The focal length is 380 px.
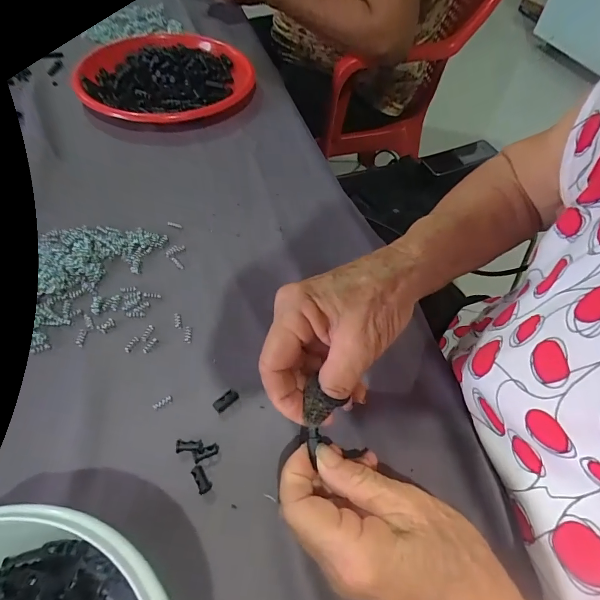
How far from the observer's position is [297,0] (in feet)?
1.899

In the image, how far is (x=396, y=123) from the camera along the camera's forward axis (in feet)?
2.670

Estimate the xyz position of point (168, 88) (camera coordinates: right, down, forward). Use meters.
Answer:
(-0.164, -0.265, 0.477)

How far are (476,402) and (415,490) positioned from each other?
0.260ft

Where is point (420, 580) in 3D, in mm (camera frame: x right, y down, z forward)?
(54, 126, 172)

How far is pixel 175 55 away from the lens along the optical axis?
504 mm

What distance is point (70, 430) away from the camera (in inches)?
10.30

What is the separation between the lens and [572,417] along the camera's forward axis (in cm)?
18.0

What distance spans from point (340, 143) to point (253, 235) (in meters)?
0.518

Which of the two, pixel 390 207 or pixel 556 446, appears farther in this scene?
pixel 390 207

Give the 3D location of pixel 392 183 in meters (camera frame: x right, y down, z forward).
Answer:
(0.157, -0.199, 0.649)

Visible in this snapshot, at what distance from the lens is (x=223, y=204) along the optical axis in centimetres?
40.9

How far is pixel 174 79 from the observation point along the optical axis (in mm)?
479

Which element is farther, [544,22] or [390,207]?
[544,22]

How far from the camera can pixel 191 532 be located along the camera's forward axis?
0.758 ft

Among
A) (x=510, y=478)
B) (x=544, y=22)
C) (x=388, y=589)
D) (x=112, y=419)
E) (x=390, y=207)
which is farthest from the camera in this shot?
(x=544, y=22)

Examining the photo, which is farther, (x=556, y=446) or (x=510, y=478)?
(x=510, y=478)

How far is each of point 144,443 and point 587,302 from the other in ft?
0.907

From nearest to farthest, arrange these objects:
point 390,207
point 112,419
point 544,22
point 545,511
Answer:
1. point 545,511
2. point 112,419
3. point 390,207
4. point 544,22

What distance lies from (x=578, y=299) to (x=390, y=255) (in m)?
0.098

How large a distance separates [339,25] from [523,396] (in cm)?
63.8

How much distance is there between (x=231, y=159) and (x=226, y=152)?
0.012 meters

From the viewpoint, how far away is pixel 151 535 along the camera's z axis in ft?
0.745
